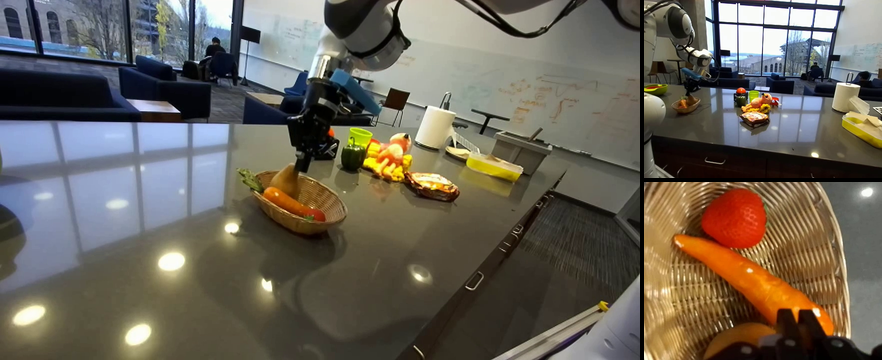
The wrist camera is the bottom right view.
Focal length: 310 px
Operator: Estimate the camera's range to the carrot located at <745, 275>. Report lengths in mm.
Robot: 232 millimetres
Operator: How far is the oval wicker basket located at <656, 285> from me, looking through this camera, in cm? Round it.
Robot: 22 centimetres
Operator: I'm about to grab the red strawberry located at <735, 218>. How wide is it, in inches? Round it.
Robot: 2 inches
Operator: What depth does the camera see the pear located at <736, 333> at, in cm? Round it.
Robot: 22 centimetres
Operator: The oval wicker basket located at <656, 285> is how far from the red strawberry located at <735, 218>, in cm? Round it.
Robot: 7 centimetres
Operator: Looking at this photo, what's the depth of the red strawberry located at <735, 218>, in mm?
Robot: 218 millimetres
